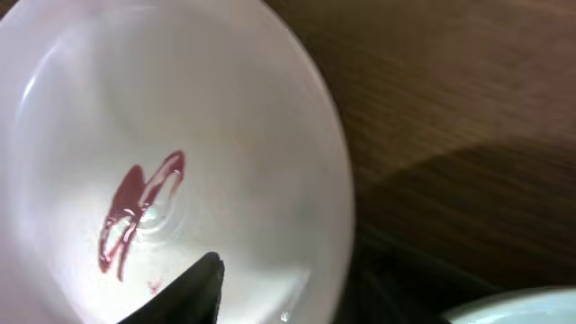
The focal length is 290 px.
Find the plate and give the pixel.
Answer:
(181,118)

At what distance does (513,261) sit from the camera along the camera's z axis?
0.105 meters

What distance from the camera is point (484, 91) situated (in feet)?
0.367

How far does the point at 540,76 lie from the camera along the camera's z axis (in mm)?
108

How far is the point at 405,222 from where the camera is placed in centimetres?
11.4

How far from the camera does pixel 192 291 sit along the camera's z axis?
0.228 feet

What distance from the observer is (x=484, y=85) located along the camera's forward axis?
11.2 centimetres

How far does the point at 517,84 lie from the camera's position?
10.9 centimetres
